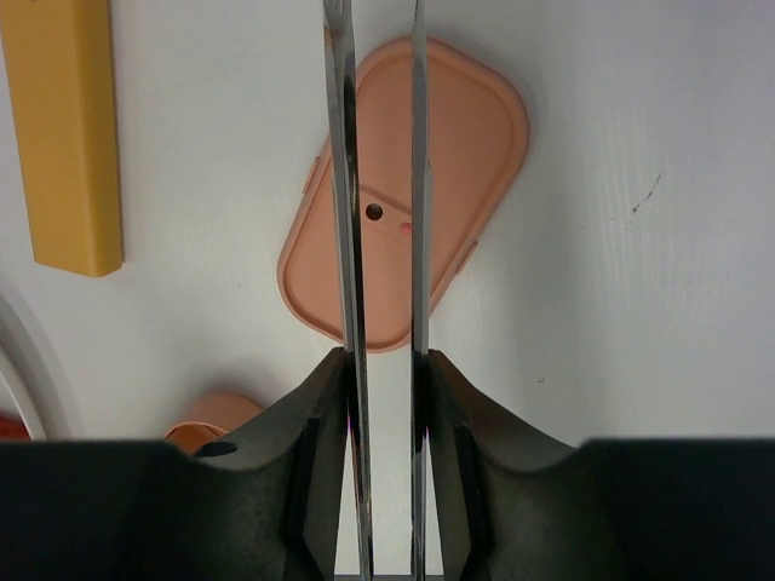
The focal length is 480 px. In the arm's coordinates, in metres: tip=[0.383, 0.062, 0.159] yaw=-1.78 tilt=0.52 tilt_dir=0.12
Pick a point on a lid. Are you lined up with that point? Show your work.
Lid: pixel (460, 145)
Where the gripper would land: (431, 244)
Error right in the image ≈ 0.014 m
Error up in the image ≈ 0.054 m
Image right, in the arm's axes = (cos(yaw), sin(yaw)) = (cos(-1.78), sin(-1.78)) = (-0.208, -0.978)
Image up, in the arm's axes = (-sin(yaw), cos(yaw)) = (0.978, -0.208)
Move = error right · image right + error up · image up = 0.014 · (-0.208, -0.978) + 0.054 · (0.978, -0.208) = (0.050, -0.025) m
Target = tip + move = (0.383, 0.062) + (0.050, -0.025) = (0.433, 0.037) m
Distance to move = √(0.050² + (-0.025)²) = 0.056 m
Lined up (within 0.02 m)? 0.056 ≥ 0.02, so no
